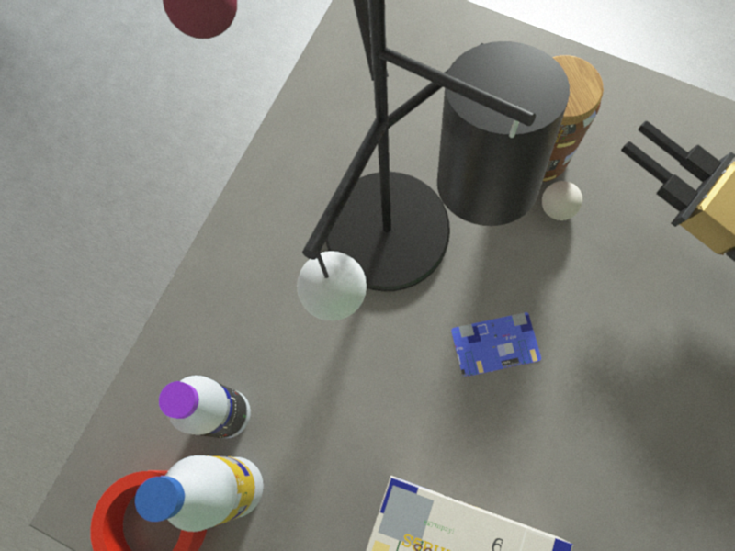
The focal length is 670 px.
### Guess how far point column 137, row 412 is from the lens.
approximately 71.4 cm

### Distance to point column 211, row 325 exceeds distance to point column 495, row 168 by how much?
approximately 31.4 cm

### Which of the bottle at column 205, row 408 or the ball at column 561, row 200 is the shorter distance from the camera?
the bottle

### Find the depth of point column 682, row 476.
approximately 67.2 cm

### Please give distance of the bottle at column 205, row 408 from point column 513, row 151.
approximately 34.1 cm

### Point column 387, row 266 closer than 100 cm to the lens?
yes

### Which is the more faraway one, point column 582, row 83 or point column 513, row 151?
point column 582, row 83

